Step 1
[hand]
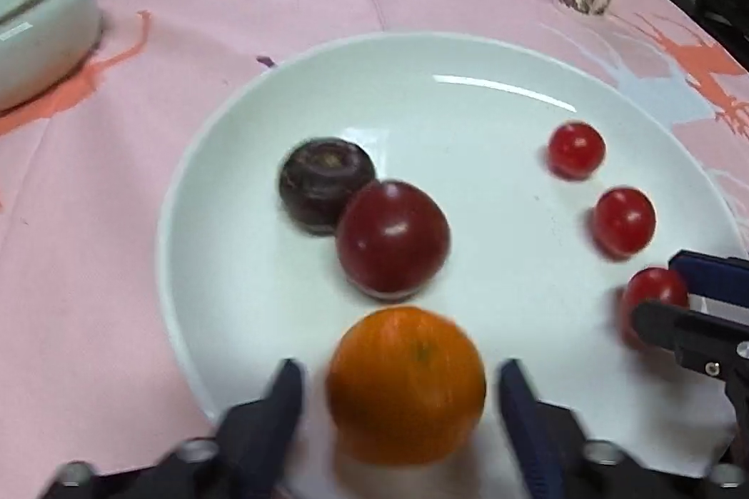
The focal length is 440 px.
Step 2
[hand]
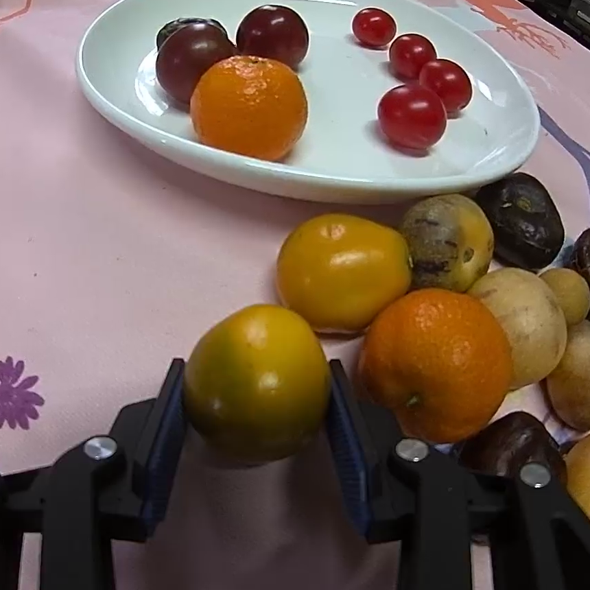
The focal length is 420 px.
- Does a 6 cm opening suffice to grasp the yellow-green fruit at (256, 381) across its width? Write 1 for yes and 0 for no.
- 1
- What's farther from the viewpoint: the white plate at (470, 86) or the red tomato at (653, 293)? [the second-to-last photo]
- The white plate.
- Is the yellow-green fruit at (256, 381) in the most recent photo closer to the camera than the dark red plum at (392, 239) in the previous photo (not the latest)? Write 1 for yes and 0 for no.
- 1
